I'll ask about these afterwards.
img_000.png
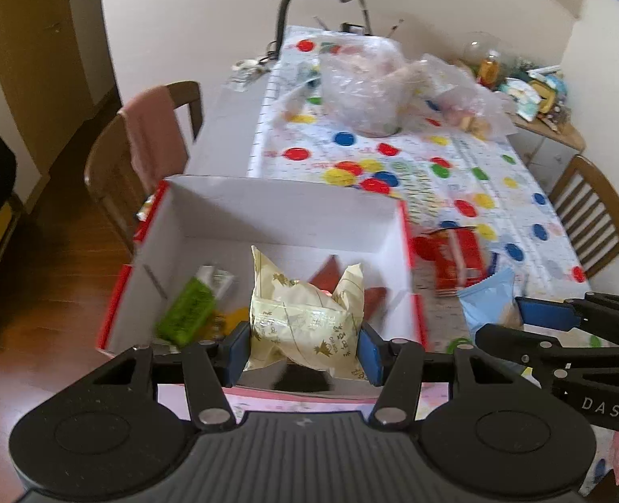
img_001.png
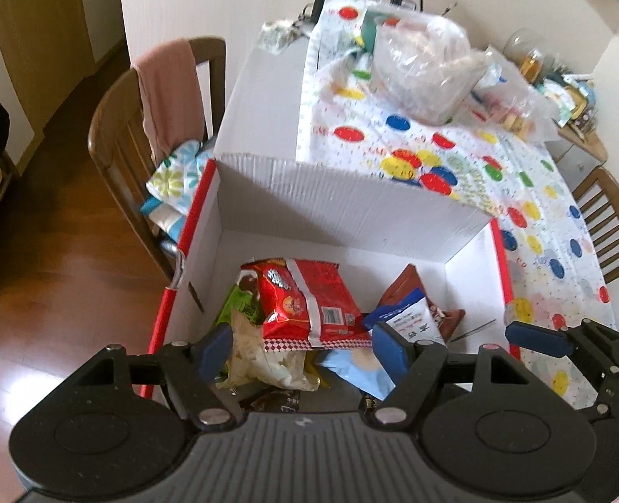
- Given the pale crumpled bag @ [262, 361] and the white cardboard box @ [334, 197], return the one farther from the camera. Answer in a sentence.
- Seen from the camera, of the pale crumpled bag @ [262, 361] and the white cardboard box @ [334, 197] the further one is the white cardboard box.
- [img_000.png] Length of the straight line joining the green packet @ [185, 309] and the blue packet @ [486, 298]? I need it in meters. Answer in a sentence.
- The green packet @ [185, 309] and the blue packet @ [486, 298] sit about 0.282 metres from each other.
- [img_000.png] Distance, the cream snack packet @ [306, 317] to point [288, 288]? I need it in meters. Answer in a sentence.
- The distance from the cream snack packet @ [306, 317] to point [288, 288] is 0.015 metres.
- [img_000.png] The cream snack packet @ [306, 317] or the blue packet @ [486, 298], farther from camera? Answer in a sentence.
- Between the blue packet @ [486, 298] and the cream snack packet @ [306, 317], the one that lies farther from the camera is the blue packet.
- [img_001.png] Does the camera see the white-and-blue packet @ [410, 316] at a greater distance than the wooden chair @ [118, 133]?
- No
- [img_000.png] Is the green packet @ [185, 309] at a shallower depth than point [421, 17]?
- Yes
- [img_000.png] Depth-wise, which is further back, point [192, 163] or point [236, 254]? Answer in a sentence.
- Comparing how far point [192, 163] and point [236, 254] are from the camera, the farther is point [192, 163].
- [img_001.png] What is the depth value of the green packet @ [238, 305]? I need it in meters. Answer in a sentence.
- The z-distance from the camera to the green packet @ [238, 305] is 0.249 metres.
